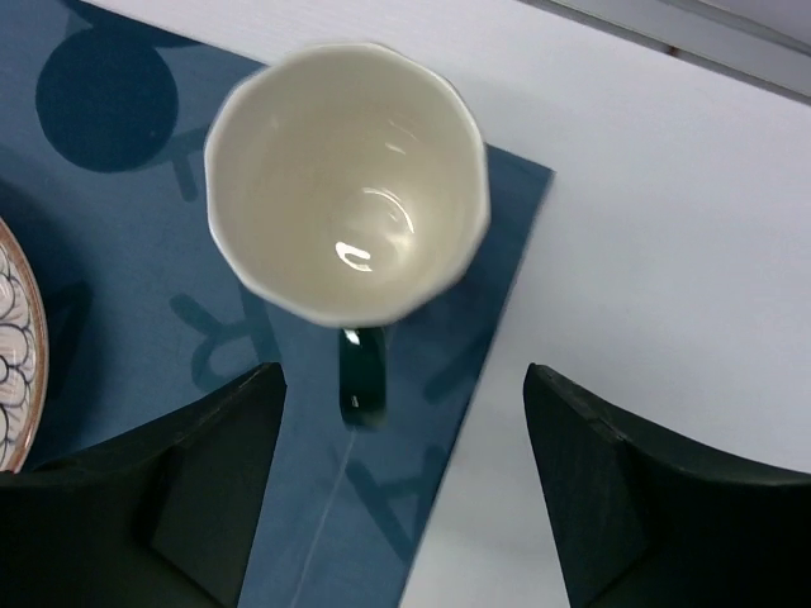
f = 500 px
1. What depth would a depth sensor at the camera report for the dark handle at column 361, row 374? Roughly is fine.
15cm
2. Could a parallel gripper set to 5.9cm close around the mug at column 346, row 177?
no
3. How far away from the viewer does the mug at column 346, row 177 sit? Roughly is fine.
16cm
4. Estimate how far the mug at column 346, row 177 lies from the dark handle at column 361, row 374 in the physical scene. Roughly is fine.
6cm
